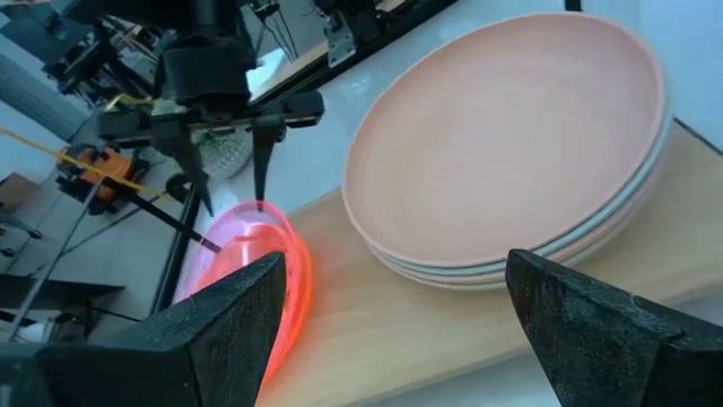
gap fingertips the translucent orange plate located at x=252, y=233:
11.0in
